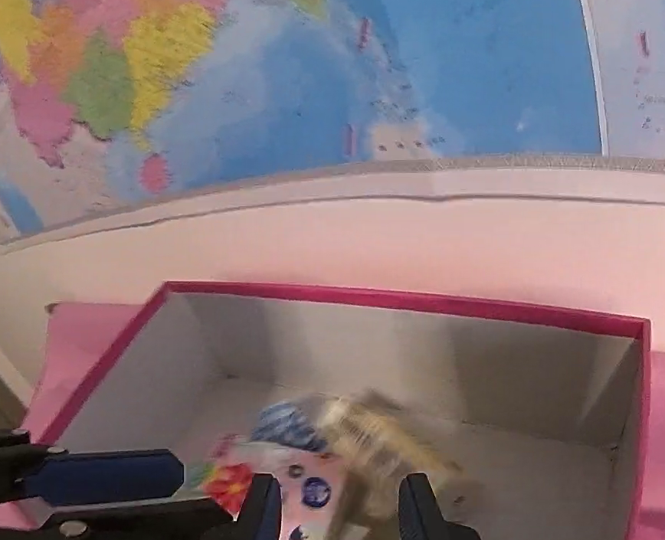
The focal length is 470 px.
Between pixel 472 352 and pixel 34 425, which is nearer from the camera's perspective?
pixel 472 352

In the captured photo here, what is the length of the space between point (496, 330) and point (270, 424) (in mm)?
128

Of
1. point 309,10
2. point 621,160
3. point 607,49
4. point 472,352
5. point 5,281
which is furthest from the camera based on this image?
point 5,281

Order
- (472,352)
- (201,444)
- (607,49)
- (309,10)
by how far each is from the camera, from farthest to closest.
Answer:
(201,444)
(472,352)
(309,10)
(607,49)

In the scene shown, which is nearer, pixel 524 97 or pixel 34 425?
pixel 524 97

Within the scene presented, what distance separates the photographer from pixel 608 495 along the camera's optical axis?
0.178m

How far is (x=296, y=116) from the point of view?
0.744ft

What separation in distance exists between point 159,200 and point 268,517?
279mm

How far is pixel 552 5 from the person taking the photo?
0.458 feet

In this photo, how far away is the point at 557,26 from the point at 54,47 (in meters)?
0.317

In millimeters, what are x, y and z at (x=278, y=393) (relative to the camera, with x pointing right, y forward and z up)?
(-37, 311, -83)

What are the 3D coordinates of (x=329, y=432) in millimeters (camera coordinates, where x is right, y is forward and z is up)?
(-1, 214, -77)

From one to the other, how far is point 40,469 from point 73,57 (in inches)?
10.81

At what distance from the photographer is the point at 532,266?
21.1cm

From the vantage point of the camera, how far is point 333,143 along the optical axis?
8.93 inches

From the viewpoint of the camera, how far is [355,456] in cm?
20.2

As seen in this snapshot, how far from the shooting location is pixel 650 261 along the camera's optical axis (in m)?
0.174

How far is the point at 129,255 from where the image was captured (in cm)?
39.7

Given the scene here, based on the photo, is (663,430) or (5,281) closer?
(663,430)

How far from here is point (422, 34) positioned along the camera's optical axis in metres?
0.172

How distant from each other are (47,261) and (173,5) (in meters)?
0.423

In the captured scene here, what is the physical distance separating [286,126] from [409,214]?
76mm

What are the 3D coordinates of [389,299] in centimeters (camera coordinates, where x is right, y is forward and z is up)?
(2.6, 21.4, -1.3)
